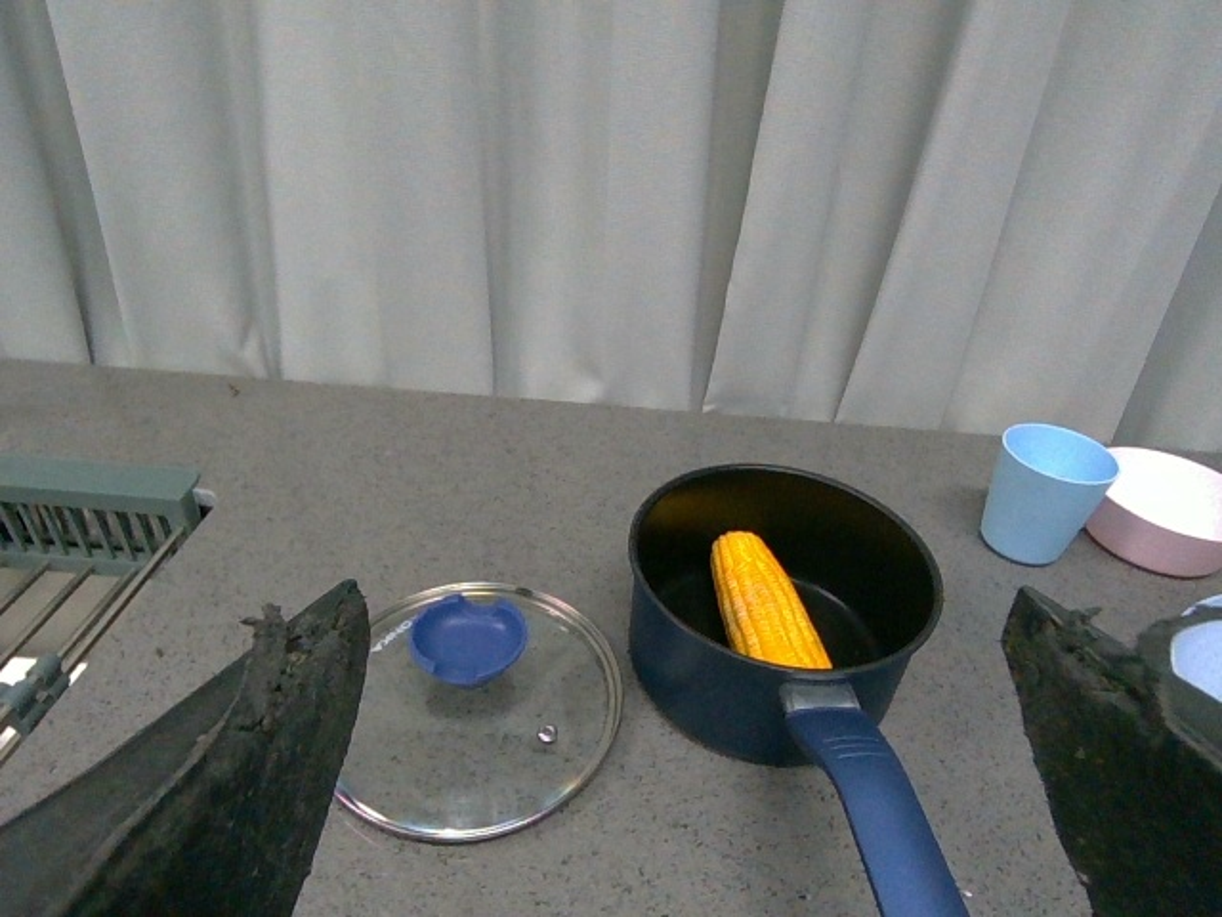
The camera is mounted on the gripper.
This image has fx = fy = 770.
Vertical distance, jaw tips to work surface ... 28 centimeters.
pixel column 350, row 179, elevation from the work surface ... 19 centimeters.
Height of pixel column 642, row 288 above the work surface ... 12 centimeters.
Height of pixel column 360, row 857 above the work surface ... 0 centimeters.
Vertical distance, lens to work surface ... 35 centimeters.
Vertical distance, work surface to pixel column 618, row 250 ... 15 centimeters.
